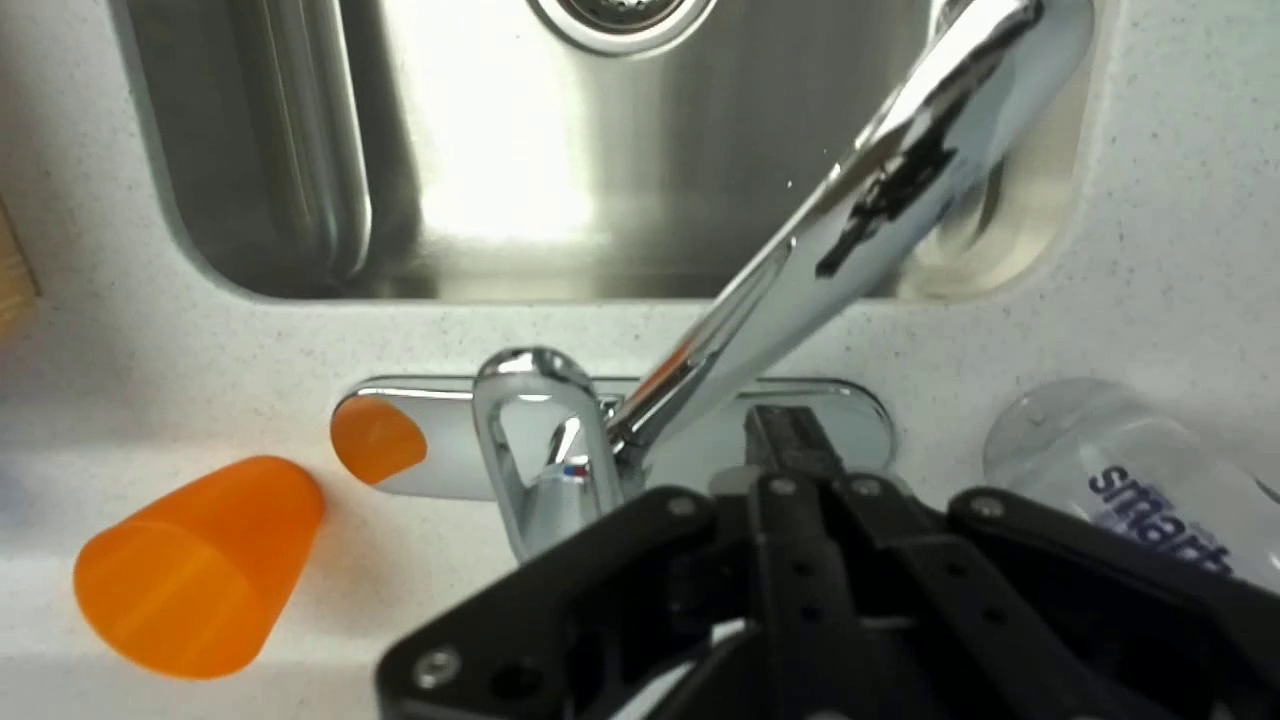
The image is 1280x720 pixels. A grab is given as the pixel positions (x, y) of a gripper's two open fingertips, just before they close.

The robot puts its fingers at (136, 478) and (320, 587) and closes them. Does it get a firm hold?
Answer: Yes

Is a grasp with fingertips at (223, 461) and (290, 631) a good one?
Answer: Yes

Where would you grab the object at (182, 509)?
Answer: [[120, 496], [295, 623]]

